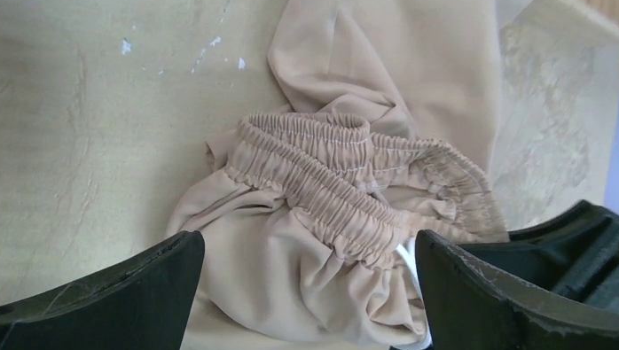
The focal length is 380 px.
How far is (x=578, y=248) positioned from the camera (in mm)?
213

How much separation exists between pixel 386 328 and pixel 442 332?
0.14 meters

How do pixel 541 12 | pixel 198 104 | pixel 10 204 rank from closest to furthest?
pixel 10 204, pixel 198 104, pixel 541 12

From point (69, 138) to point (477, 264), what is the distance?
221 millimetres

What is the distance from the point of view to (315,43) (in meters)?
0.27

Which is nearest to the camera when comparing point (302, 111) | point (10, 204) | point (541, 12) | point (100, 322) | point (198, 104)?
point (100, 322)

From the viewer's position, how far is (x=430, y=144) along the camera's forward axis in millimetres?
254

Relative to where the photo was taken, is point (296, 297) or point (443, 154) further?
point (443, 154)

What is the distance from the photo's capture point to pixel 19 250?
0.22m

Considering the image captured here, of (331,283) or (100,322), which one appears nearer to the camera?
(100,322)

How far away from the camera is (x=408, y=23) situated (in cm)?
30.0

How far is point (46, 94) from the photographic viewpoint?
0.698ft

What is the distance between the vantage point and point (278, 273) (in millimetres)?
225

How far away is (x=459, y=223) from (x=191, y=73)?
0.692ft

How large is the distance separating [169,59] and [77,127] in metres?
0.07

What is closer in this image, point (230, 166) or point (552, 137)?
point (230, 166)

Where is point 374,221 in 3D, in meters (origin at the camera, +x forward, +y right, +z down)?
(0.227, 0.039, 0.028)

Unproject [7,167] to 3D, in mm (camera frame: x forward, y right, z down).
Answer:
(208, -160, -4)

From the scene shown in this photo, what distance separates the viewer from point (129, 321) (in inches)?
3.74

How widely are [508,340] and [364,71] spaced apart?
22.7cm

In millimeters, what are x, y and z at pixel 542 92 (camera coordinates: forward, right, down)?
(463, 293, -104)

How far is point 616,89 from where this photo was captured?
1.878 ft

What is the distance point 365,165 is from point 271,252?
7.9 centimetres
